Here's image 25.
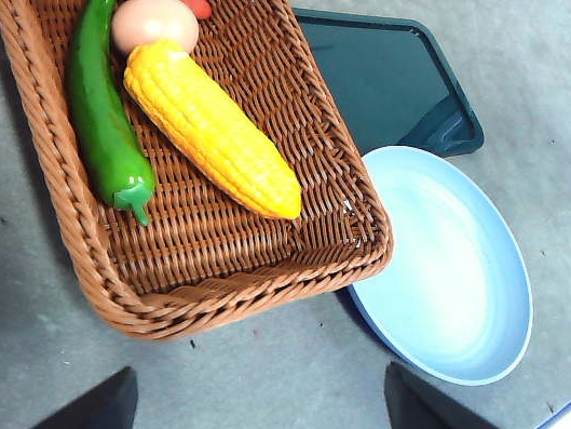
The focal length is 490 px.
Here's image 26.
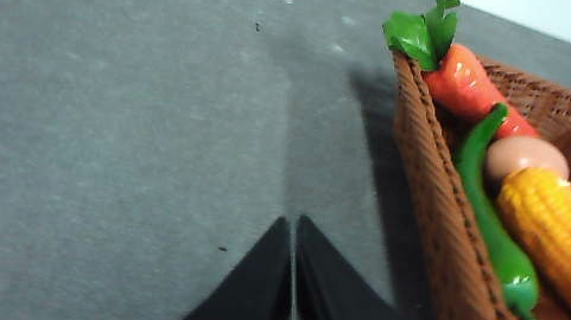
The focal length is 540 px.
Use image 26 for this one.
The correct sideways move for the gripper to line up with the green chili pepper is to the right.
